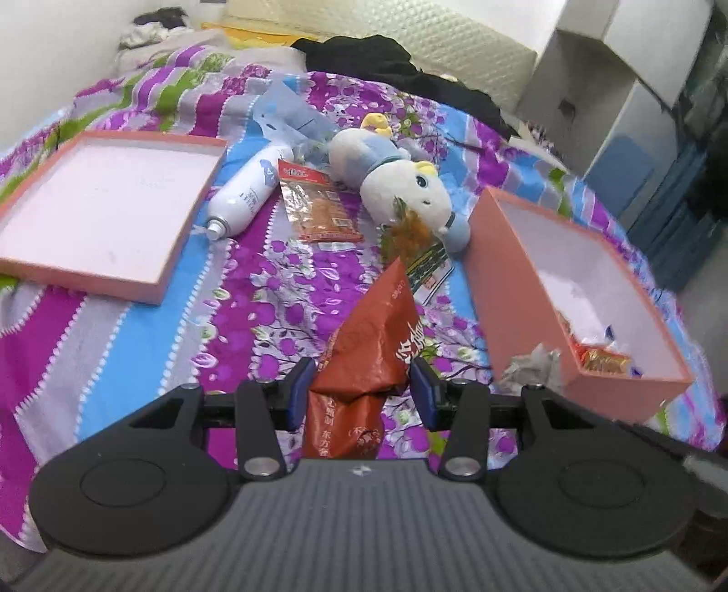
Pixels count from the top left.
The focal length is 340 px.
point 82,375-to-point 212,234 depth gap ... 154 mm
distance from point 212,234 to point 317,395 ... 299 mm
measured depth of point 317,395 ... 133 mm
